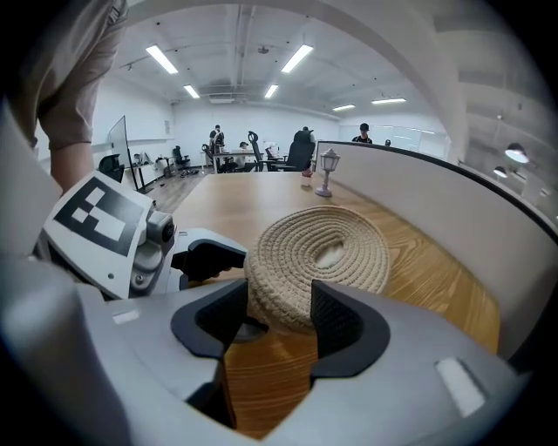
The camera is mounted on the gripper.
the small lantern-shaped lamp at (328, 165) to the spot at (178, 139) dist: 6.49 m.
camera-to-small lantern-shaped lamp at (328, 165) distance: 0.49 m.
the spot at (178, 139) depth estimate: 4.21 m.
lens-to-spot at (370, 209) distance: 0.46 m.
